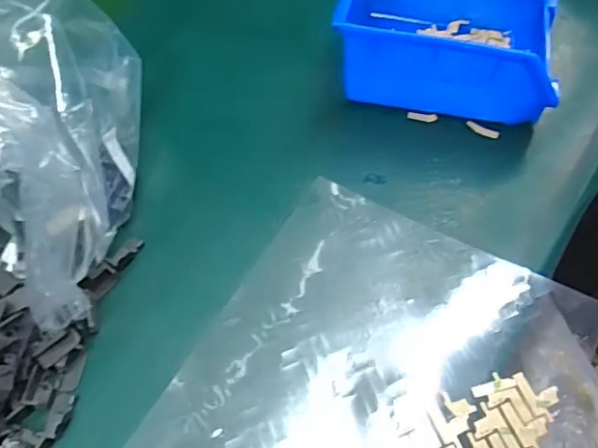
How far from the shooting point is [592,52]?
1.275 feet

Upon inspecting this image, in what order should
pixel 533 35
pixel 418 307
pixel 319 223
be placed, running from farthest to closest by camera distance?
pixel 533 35 → pixel 319 223 → pixel 418 307

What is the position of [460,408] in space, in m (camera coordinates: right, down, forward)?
(0.080, 0.092, 0.268)

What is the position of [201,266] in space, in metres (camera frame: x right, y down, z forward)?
(-0.056, 0.025, 0.323)

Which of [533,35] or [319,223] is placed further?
[533,35]

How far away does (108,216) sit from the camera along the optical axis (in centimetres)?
32.4

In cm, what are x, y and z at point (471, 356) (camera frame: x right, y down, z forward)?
(8.9, 6.9, 27.8)

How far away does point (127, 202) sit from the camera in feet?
1.092

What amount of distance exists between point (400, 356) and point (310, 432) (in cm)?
5.9

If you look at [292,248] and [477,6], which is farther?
[477,6]

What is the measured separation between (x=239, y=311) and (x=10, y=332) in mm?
112

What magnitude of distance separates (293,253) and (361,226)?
4.4 centimetres

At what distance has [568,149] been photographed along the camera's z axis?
341mm

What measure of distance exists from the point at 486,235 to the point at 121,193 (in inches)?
8.49

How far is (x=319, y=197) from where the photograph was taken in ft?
1.113

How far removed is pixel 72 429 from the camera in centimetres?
28.3

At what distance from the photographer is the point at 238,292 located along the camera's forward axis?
0.313 meters

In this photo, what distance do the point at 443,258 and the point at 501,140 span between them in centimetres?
10.0

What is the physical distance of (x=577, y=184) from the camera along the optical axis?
1.064 ft

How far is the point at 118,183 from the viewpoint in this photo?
33.1cm

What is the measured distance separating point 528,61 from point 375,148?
107 millimetres

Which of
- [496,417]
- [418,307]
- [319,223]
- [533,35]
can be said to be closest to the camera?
[496,417]
